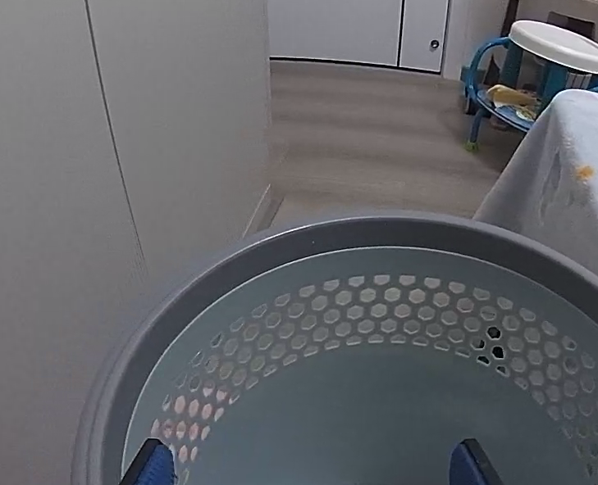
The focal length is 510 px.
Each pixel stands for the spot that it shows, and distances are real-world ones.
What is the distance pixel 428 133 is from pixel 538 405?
1.250m

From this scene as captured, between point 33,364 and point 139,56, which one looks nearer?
point 33,364

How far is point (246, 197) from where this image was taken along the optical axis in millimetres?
928

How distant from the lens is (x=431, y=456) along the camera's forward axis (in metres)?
0.349

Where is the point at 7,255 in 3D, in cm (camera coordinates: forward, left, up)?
(33.8, 22.0, -0.1)

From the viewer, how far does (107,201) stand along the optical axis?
18.72 inches

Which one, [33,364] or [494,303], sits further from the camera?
[33,364]

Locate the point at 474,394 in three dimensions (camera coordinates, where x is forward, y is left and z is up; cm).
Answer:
(30.3, -11.5, -9.6)

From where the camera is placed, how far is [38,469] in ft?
1.238

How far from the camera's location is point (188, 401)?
238 millimetres

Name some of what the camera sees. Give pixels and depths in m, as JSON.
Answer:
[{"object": "stool", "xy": [555, 62], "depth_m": 0.989}, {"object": "grey perforated basket", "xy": [391, 234], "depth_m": 0.272}]

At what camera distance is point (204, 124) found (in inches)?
27.00

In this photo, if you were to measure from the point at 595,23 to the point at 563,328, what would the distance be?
1379 millimetres

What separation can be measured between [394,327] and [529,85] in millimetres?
1141

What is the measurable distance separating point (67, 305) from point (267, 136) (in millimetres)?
651

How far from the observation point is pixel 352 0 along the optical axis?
1.683 metres

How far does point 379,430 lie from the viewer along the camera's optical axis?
1.147ft

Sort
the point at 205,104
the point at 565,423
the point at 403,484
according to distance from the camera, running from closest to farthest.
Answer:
the point at 565,423, the point at 403,484, the point at 205,104
